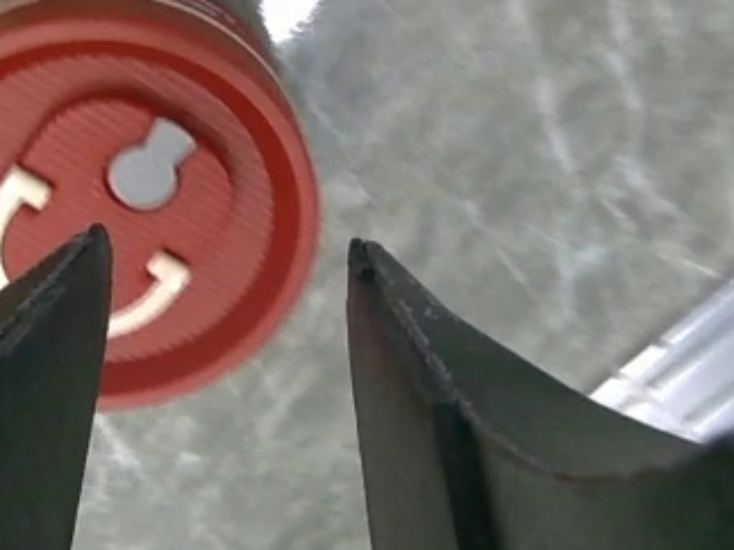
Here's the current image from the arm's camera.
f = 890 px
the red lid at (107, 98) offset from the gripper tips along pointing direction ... 6.5 cm
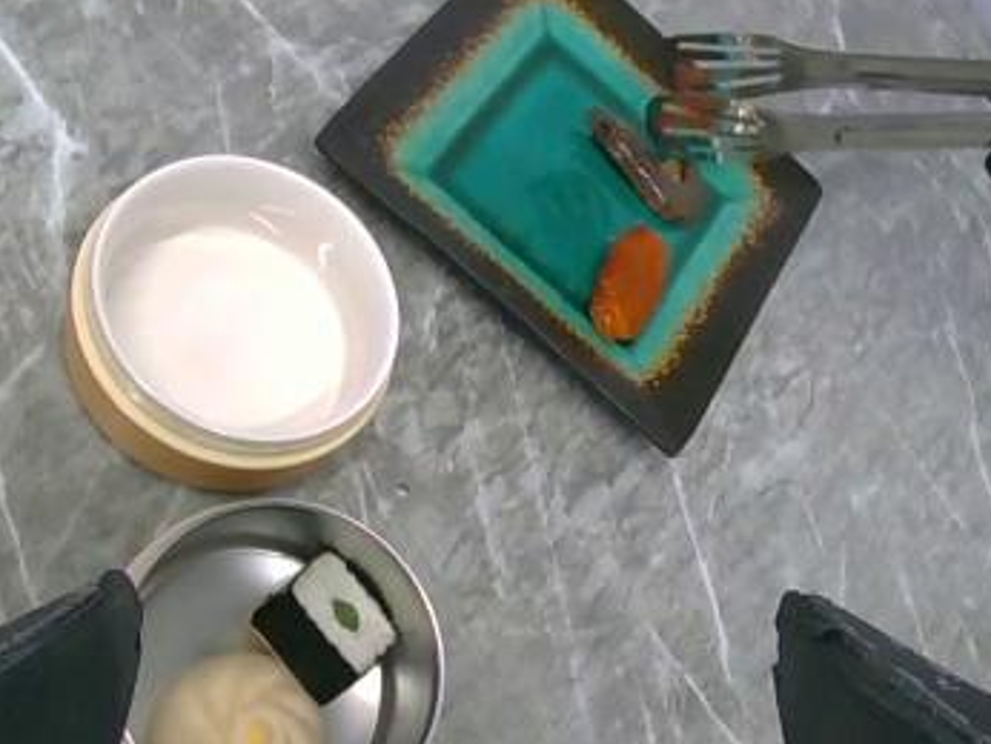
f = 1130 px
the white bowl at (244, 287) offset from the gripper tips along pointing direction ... 24.8 cm
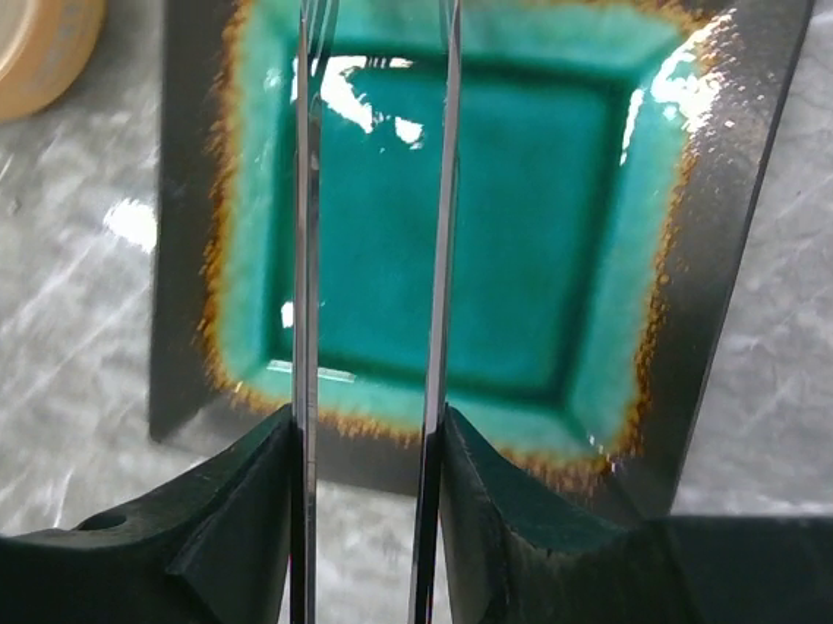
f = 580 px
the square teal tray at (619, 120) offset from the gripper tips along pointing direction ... 10.4 cm
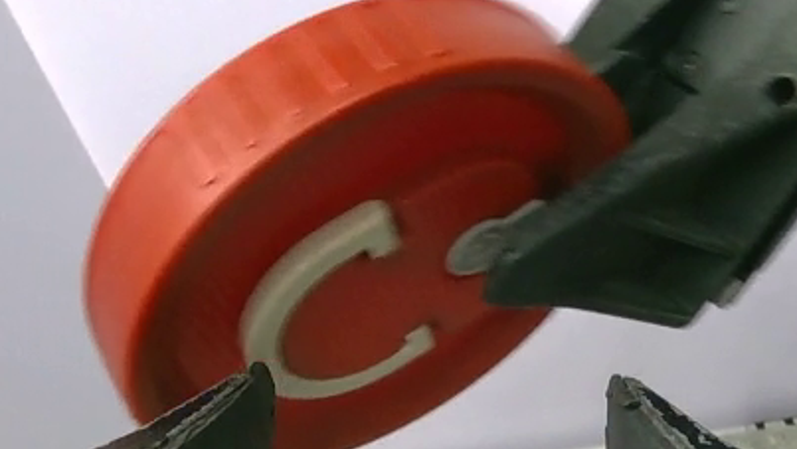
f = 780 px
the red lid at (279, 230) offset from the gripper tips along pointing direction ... 0.6 cm
